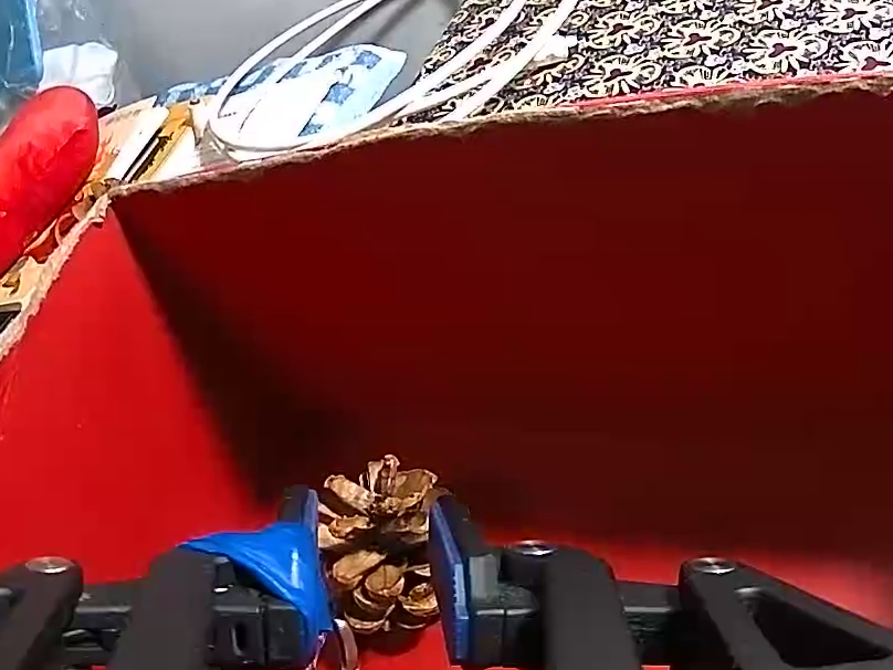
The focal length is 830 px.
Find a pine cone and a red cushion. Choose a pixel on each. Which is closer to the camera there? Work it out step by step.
Pine cone: at (377, 520), depth ≈ 23.9 cm
Red cushion: at (45, 150), depth ≈ 54.7 cm
Comparison: 23.9 < 54.7
Closer to the camera: pine cone
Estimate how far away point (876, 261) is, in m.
0.169
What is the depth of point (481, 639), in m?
0.094
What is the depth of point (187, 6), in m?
0.737
